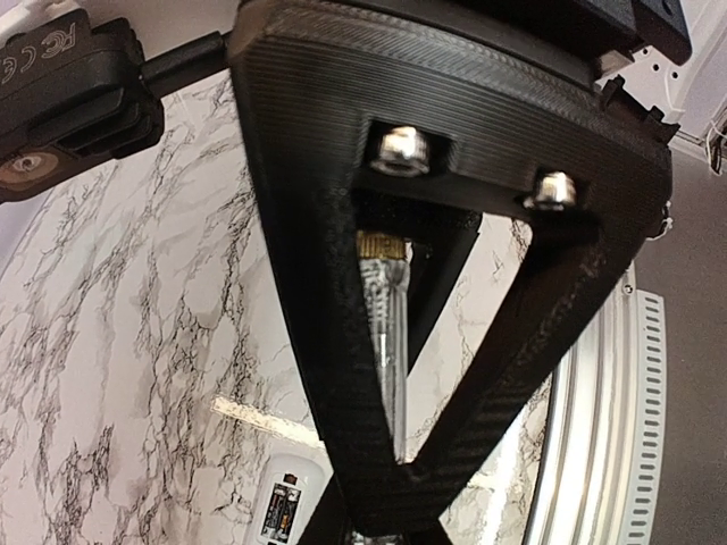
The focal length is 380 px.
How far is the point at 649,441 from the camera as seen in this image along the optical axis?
0.270m

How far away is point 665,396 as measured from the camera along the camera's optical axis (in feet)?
0.942

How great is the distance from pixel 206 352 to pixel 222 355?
0.017 meters

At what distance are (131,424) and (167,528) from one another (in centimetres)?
10.4

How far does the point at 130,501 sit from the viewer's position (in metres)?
0.264

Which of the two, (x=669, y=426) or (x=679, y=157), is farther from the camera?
(x=679, y=157)

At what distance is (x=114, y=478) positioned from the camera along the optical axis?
10.72 inches

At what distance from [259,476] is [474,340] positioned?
0.714 feet

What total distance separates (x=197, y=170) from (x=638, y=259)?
0.534 metres

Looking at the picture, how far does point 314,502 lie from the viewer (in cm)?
25.3

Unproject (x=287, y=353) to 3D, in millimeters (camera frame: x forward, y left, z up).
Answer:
(327, 72, -64)

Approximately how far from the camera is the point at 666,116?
0.785ft

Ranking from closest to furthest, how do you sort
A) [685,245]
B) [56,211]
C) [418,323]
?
[418,323]
[685,245]
[56,211]

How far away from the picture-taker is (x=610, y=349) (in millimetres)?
314

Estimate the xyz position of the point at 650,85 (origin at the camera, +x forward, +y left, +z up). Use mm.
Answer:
(238, -239, 166)

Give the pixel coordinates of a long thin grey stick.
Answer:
[387,341]

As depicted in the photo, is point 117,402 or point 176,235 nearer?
point 117,402

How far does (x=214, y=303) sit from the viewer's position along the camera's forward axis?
351 mm
